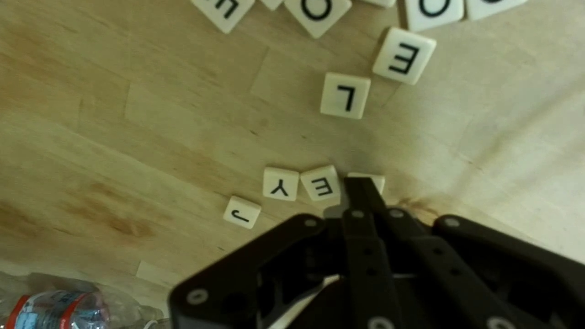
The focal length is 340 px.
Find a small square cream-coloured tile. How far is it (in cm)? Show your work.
Position in the image: (407, 49)
Opposite edges: (382, 46), (425, 65)
Size in pixels = √((425 − 382)² + (65 − 46)²) = 47 px
Actual size ≈ 1.9 cm
Distance = focal length × actual size ÷ size in pixels = 340 × 1.9 ÷ 47 = 13.7 cm
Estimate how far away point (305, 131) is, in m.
0.16
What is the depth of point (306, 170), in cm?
17.6
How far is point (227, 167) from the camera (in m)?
0.18
